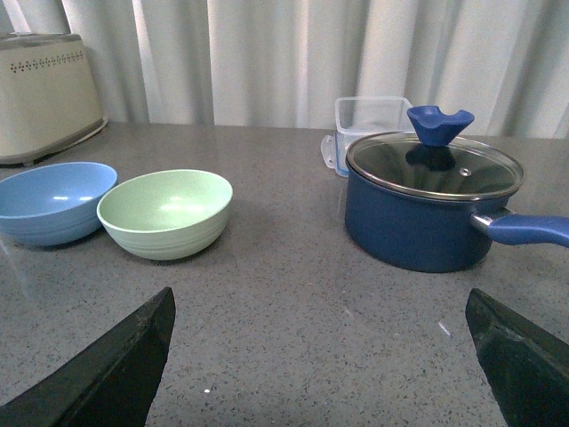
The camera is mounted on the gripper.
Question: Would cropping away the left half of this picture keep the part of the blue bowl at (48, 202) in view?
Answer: No

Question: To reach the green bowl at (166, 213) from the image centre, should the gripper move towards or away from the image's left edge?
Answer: Towards

